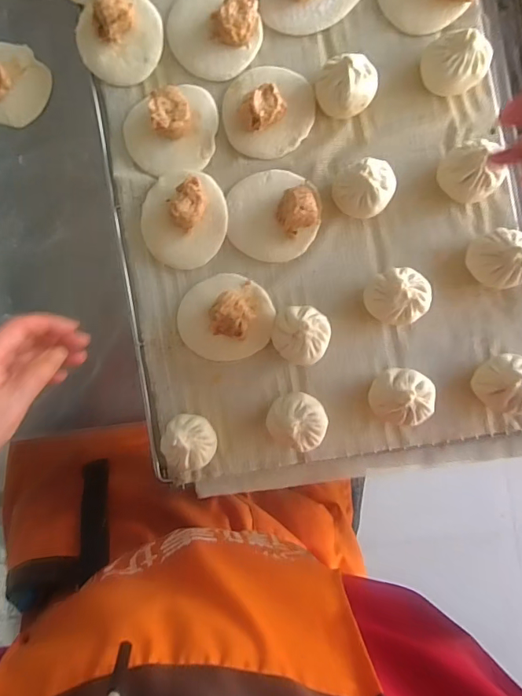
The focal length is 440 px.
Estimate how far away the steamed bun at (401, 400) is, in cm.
42.2
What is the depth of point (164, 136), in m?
0.428
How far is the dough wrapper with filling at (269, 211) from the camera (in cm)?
43.5
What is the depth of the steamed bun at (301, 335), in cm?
43.0
